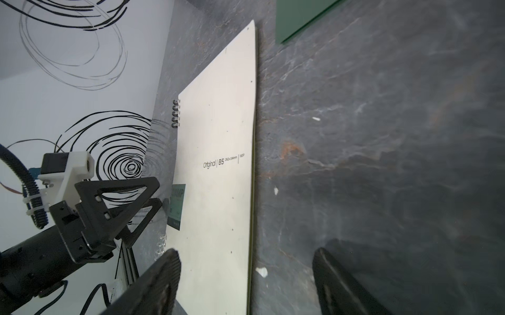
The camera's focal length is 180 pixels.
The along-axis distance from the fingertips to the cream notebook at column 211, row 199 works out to 8 centimetres.
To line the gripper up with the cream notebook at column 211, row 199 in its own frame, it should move 4 centimetres left and 3 centimetres down.
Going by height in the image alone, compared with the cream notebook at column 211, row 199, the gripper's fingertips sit lower.
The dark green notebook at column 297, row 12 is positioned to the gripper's right.
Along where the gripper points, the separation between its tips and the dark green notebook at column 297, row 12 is 10 centimetres.
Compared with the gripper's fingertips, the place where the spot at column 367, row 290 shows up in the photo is lower.
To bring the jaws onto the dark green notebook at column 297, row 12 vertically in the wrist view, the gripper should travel 12 centimetres up.
